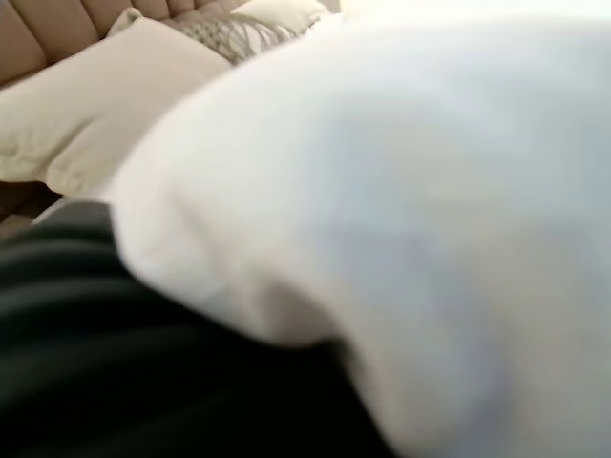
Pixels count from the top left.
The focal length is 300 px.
Measured in 3D, the distance from pixel 74,174 to pixel 78,83 is 7.8 inches.
Measured in 3D, the distance from pixel 85,139 to pixel 127,134 is 2.5 inches.
Measured in 3D, the distance from pixel 25,150 to pixel 109,86 is 7.6 inches.
In the depth comparison of pixel 109,86 and pixel 85,139, the closer one is pixel 85,139.
The depth at pixel 157,114 is 24.1 inches.
In the comparison between pixel 25,150 and pixel 78,83, the closer to the camera is pixel 25,150.
From the lens, pixel 74,174 is about 20.3 inches away.
From the lens, pixel 127,134 is about 21.7 inches away.
